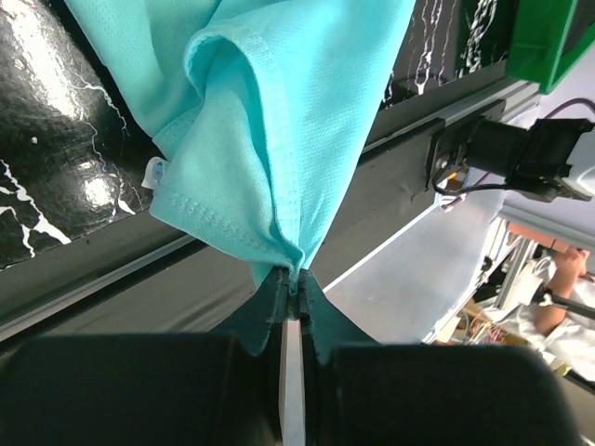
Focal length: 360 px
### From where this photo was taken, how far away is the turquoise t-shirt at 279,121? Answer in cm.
About 13.7 cm.

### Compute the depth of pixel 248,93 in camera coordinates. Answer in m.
About 0.136 m.

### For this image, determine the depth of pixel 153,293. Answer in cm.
About 22.6 cm.

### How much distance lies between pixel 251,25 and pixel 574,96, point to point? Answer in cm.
About 72.9 cm.

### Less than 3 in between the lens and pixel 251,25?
No.

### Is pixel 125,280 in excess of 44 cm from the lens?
No.

